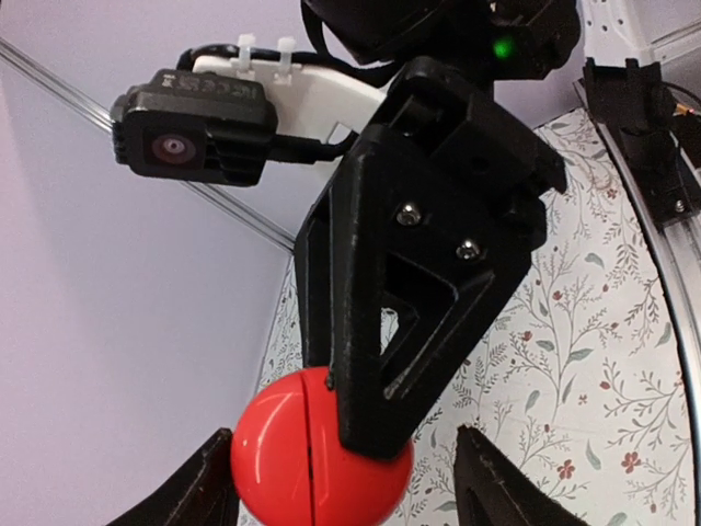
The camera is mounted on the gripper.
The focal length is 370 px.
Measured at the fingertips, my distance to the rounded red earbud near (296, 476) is 2.0 cm.
